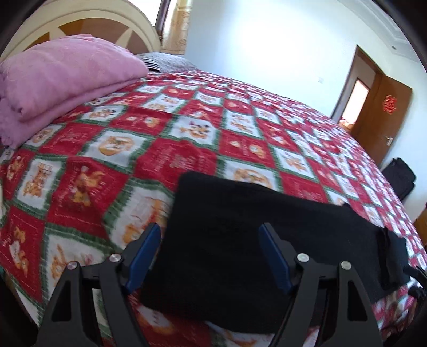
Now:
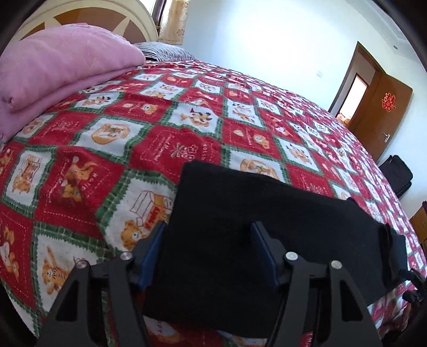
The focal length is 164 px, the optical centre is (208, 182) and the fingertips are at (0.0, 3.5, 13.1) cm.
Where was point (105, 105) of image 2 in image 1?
[111, 118]
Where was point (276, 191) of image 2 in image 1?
[269, 198]
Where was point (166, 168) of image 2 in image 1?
[165, 178]
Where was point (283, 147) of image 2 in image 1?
[278, 156]
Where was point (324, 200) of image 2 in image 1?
[319, 206]
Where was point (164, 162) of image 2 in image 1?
[164, 173]
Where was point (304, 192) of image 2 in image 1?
[298, 199]
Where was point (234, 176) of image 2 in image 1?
[226, 185]
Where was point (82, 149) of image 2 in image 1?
[90, 160]
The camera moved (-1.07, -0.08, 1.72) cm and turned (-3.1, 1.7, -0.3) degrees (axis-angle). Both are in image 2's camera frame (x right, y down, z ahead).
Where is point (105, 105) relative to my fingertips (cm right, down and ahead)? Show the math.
Match in image 1: (111, 118)
Lens distortion: too large to triangulate
Depth by eye ≈ 21.6 cm
Right of the camera ≈ -17.5 cm
Down from the camera ≈ -13.0 cm
Offset = (right, down, depth) - fingertips = (-17.5, -13.0, 21.6) - (0.0, 3.5, 13.1) = (-17.5, -16.5, 8.5) cm
Between the fingers? no
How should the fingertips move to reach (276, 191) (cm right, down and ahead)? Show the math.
Match in image 1: (269, 198)
Lens distortion: too large to triangulate
Depth by eye ≈ 15.0 cm
Right of the camera ≈ 6.6 cm
Down from the camera ≈ 0.9 cm
Offset = (right, down, depth) - fingertips = (6.6, 0.9, 15.0) - (0.0, 3.5, 13.1) = (6.6, -2.6, 1.9) cm
Between the fingers? no
